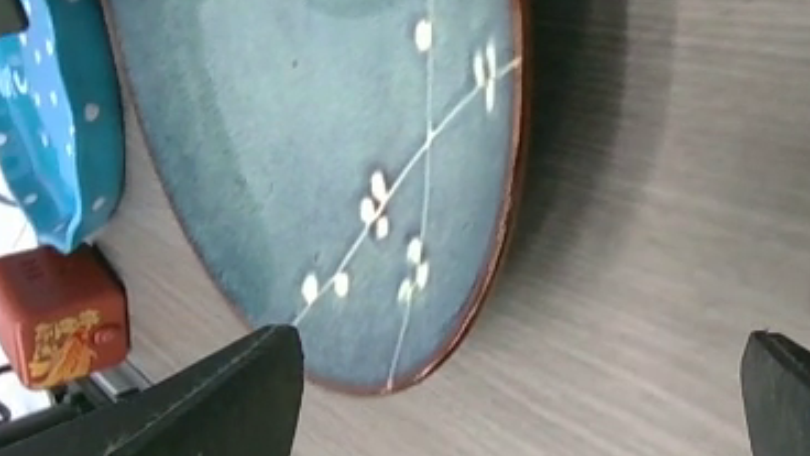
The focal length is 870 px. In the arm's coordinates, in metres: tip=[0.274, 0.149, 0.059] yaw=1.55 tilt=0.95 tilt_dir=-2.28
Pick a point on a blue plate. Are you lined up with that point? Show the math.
Blue plate: pixel (73, 78)
Where the gripper would land if it went straight down: (685, 281)
Offset right in the image ≈ -0.315 m
Offset up in the image ≈ 0.010 m
Image right, in the arm's axes = (cos(yaw), sin(yaw)) = (cos(1.55), sin(1.55)) = (0.021, 1.000)
Image up, in the arm's axes = (-sin(yaw), cos(yaw)) = (-1.000, 0.021)
Move = offset right × image right + offset up × image up = -0.315 × (0.021, 1.000) + 0.010 × (-1.000, 0.021) = (-0.017, -0.315) m
Goal = tip + move = (0.274, 0.149) + (-0.017, -0.315) = (0.257, -0.166) m
Distance to move = √((-0.017)² + (-0.315)²) = 0.315 m
Lined up (within 0.02 m)? 0.315 ≥ 0.02, so no
